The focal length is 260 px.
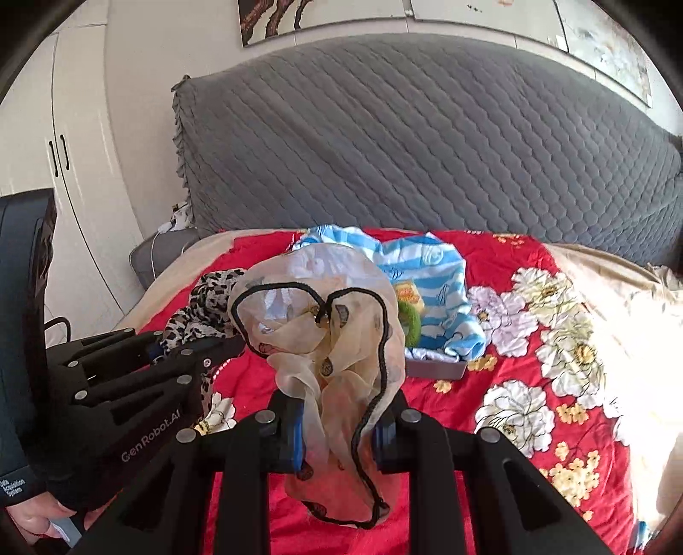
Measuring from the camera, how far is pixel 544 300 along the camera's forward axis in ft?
1.138

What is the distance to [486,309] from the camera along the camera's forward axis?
1.217 feet

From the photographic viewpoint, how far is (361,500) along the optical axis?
74mm

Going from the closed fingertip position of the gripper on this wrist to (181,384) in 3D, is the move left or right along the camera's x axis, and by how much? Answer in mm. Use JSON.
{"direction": "left", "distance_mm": 65}

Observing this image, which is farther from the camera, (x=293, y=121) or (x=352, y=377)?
(x=293, y=121)

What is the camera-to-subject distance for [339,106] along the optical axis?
1.815 feet

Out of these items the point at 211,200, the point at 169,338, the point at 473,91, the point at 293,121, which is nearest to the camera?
the point at 169,338

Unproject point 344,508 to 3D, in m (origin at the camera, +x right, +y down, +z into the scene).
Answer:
(0.002, 0.077, 0.074)

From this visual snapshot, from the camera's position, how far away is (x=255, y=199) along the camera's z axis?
735mm

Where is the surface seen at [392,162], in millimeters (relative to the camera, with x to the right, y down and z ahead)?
(135, -348, 601)

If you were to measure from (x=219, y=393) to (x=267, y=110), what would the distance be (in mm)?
716

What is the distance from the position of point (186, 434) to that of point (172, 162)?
4.689 ft

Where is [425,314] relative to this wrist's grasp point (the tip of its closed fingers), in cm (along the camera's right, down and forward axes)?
(13.1, -1.1, 25.6)

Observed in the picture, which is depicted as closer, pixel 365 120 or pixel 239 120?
pixel 365 120

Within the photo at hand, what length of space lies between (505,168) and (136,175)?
1729 millimetres

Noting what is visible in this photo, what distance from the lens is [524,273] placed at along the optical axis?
40.4 centimetres

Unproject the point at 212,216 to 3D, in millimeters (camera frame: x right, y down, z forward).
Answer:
(-435, -282, 794)

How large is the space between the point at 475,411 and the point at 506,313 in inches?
7.31

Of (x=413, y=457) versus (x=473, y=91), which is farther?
(x=473, y=91)

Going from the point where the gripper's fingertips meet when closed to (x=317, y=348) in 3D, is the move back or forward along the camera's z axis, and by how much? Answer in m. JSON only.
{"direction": "back", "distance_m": 0.035}

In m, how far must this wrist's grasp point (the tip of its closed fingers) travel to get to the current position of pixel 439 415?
0.200

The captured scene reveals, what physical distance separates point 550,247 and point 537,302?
1.046ft

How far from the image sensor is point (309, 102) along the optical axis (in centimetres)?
55.8

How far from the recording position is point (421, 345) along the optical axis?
344 millimetres

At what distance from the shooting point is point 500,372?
0.895 ft

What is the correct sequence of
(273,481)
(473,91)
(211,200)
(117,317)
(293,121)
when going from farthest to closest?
(117,317)
(211,200)
(293,121)
(473,91)
(273,481)

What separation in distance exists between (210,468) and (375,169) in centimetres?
69.3
